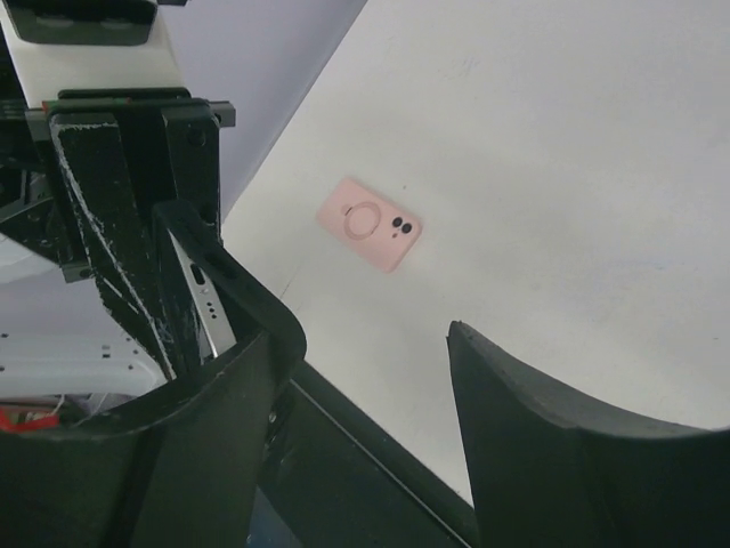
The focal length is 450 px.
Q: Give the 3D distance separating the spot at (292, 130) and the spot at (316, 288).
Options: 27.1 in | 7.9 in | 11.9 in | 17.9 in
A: 11.9 in
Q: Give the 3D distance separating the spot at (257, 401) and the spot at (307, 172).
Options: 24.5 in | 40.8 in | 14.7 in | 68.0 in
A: 24.5 in
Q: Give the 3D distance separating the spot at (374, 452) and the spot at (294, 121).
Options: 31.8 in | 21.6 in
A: 21.6 in
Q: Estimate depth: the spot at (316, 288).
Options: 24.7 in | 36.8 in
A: 24.7 in
